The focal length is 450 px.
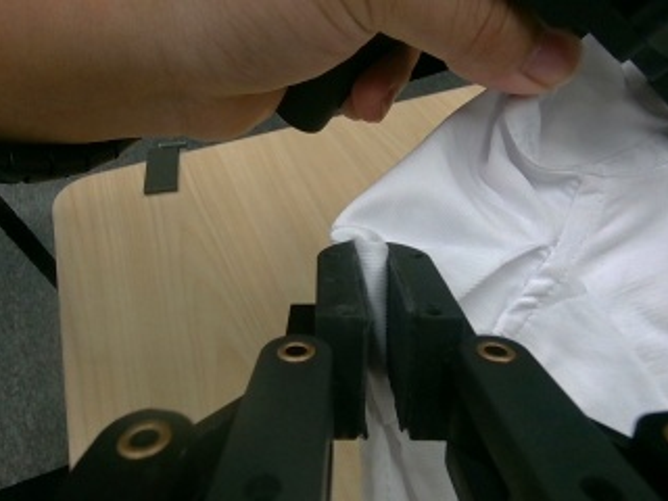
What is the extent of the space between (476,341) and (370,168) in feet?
0.768

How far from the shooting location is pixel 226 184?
0.931ft

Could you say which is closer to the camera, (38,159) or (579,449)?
(579,449)

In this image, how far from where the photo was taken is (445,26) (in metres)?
0.105

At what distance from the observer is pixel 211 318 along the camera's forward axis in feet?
0.722

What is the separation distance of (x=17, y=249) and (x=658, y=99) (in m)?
1.284

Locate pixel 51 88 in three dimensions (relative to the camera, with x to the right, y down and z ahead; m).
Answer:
(-0.076, -0.044, 0.120)

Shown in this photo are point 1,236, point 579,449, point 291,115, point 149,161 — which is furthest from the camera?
point 1,236

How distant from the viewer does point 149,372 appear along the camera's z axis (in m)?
0.200

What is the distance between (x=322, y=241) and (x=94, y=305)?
0.398ft

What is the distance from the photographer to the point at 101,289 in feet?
0.752

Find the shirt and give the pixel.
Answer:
(641,251)

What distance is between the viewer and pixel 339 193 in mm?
281

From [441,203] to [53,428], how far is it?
0.939 metres

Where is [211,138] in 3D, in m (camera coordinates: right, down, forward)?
(-0.040, -0.036, 0.147)

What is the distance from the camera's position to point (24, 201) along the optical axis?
1.174 meters

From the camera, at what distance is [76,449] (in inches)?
7.02

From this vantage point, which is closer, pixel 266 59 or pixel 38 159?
pixel 266 59
